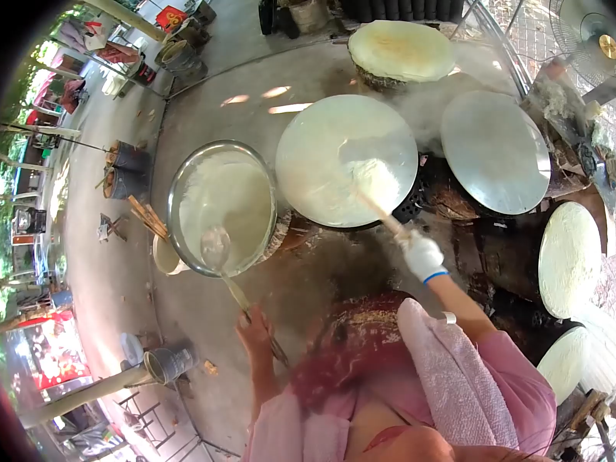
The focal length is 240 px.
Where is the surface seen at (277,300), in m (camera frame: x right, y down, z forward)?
(-0.201, 0.432, 1.446)

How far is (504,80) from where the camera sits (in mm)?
1102

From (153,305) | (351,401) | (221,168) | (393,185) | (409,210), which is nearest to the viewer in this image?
(351,401)

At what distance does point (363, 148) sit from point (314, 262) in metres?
0.89

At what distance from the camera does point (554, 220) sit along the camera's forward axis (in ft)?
1.35

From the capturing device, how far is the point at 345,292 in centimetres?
130.7

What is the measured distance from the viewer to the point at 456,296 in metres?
0.41

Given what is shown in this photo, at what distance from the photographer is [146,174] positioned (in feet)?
5.78

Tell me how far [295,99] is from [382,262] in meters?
1.27

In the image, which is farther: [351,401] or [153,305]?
[153,305]

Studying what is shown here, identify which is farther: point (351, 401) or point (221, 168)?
point (221, 168)

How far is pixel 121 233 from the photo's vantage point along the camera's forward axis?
6.144 ft

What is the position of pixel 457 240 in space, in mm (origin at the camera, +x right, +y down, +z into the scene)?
(864, 45, 1182)

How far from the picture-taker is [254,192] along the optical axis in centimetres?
83.6

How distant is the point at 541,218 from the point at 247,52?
7.657 feet

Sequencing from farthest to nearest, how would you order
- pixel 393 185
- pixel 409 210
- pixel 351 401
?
pixel 409 210, pixel 393 185, pixel 351 401

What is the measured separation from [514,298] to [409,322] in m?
0.81

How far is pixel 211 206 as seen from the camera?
37.70 inches

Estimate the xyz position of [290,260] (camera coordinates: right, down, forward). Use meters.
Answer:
(-0.107, 0.177, 1.429)

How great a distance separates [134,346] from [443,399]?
233.3cm

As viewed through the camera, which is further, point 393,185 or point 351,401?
point 393,185

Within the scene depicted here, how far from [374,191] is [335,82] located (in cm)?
137.7

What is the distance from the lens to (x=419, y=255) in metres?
0.49
